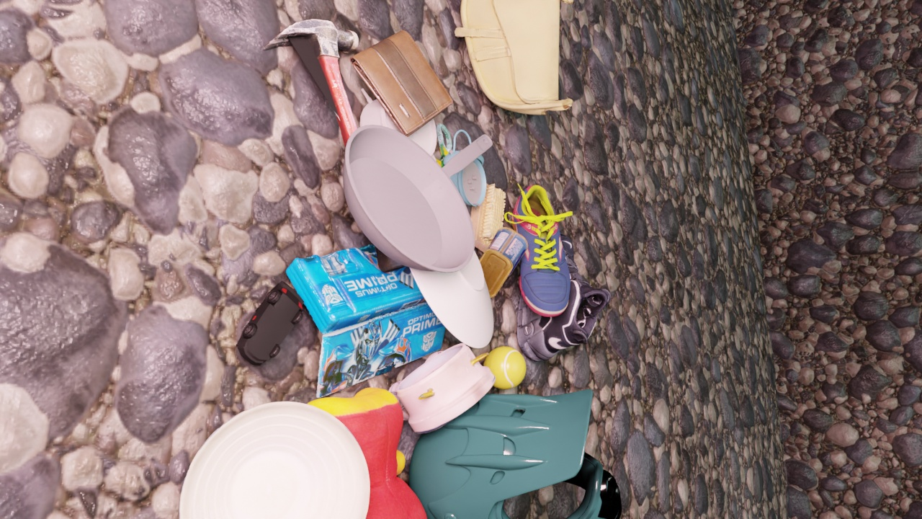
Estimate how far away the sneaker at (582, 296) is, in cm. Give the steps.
Edges: (563, 235), (534, 360)
Real size parallel to the image plane ≈ 21.9 cm
Apparent size = √((563 − 534)² + (360 − 235)²) = 128 px
Focal length ≈ 660 px
Depth = focal length × real size / apparent size = 660 × 21.9 / 128 = 112.9 cm
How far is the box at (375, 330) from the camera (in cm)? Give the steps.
Edges: (351, 248), (382, 374)
Real size parallel to the image plane ≈ 16.3 cm
Apparent size = √((382 − 351)² + (374 − 248)²) = 130 px
Depth = focal length × real size / apparent size = 660 × 16.3 / 130 = 82.8 cm
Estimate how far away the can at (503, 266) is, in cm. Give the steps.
Edges: (523, 237), (488, 292)
Real size parallel to the image plane ≈ 10.1 cm
Apparent size = √((523 − 488)² + (292 − 237)²) = 65 px
Depth = focal length × real size / apparent size = 660 × 10.1 / 65 = 102.6 cm
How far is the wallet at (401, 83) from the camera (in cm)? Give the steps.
Edges: (376, 43), (430, 120)
Real size parallel to the image plane ≈ 12.3 cm
Apparent size = √((430 − 376)² + (120 − 43)²) = 94 px
Depth = focal length × real size / apparent size = 660 × 12.3 / 94 = 86.4 cm
